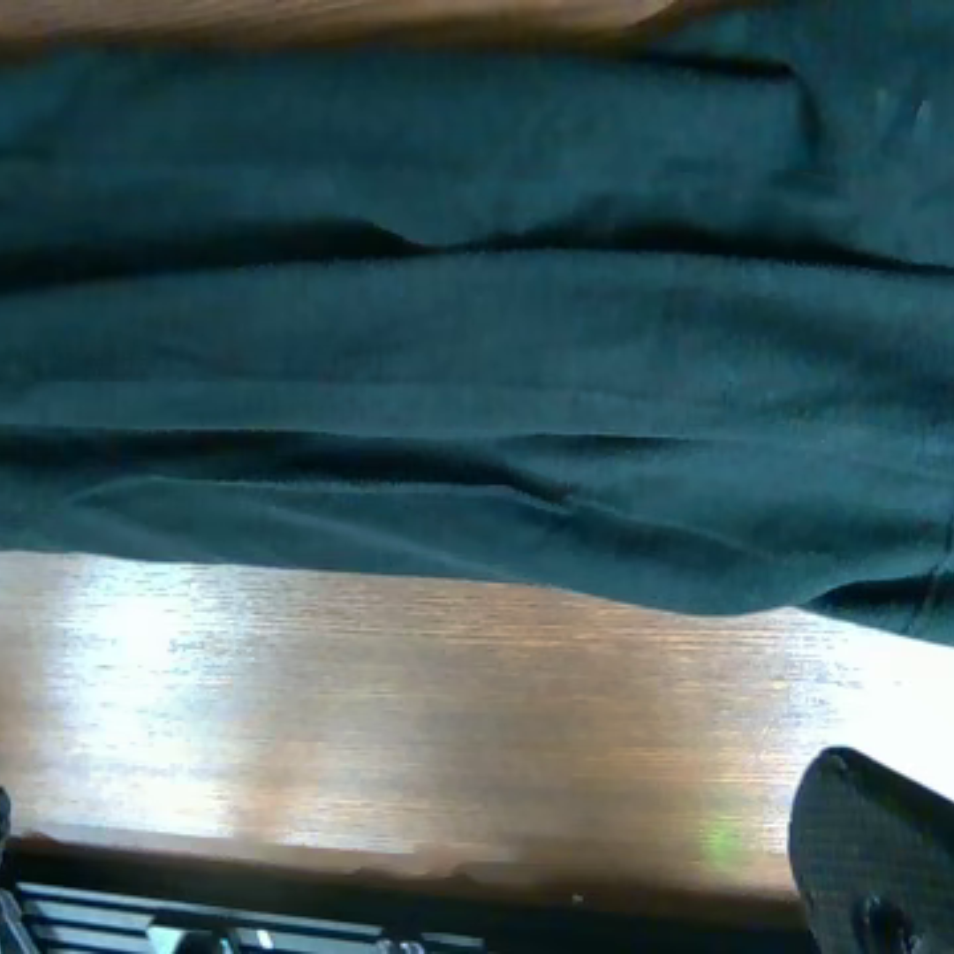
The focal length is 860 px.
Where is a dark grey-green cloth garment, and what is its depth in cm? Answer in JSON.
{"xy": [700, 327], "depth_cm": 23.1}
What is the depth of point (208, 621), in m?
0.351
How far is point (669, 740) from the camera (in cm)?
31.8
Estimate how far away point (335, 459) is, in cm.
29.1
